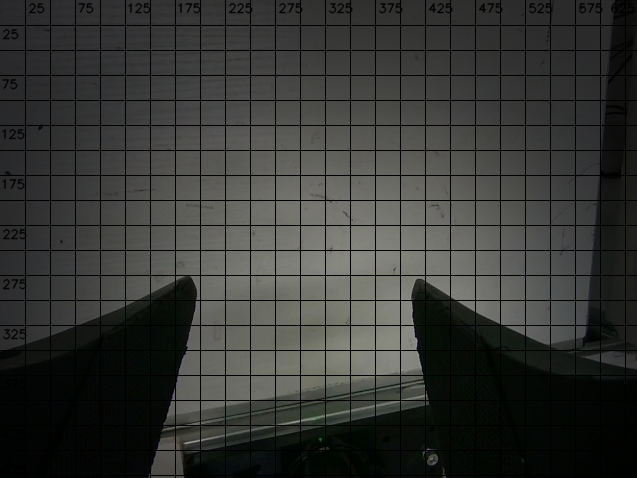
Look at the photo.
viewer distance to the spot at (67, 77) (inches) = 8.5
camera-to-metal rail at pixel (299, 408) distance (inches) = 11.5
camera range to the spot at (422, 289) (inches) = 5.2
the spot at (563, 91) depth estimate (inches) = 11.4
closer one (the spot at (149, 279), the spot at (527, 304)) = spot at (149, 279)
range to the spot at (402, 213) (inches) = 11.0
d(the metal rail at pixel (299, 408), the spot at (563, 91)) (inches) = 12.2
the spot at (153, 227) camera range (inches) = 9.5
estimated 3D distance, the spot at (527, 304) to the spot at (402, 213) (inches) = 5.5
